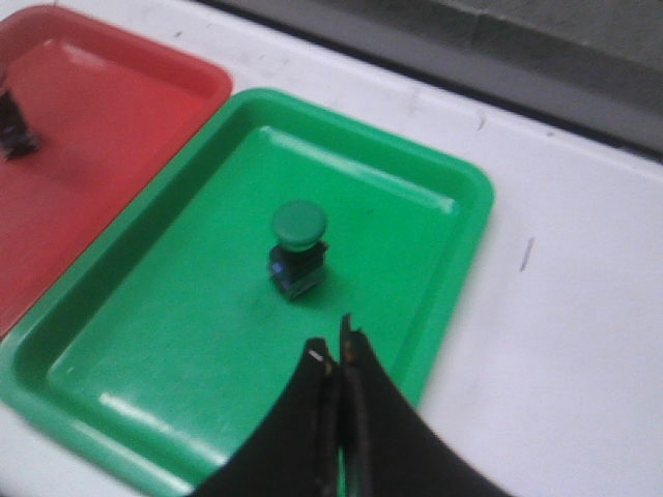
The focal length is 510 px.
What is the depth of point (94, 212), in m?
0.423
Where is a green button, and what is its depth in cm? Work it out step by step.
Position in the image: (300, 220)
Endpoints: (272, 225), (325, 225)
Size in pixels = 325 - 272 = 53 px
Real size ≈ 3.5 cm
Depth = focal length · real size / size in pixels = 510 · 3.5 / 53 = 33.7 cm
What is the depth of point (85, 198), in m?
0.432
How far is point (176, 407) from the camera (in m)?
0.338
